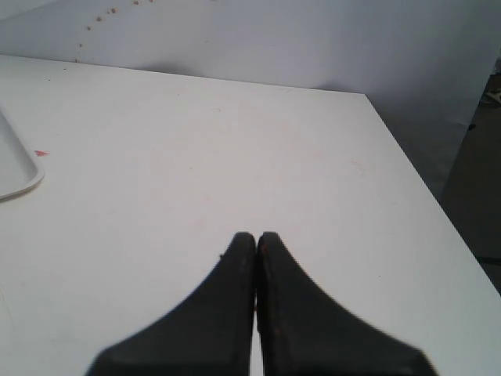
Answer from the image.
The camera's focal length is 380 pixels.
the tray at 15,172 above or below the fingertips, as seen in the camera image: above
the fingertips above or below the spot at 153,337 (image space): above
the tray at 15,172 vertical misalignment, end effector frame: down 3 inches
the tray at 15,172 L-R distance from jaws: left 10 inches
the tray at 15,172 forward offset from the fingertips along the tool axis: 11 inches
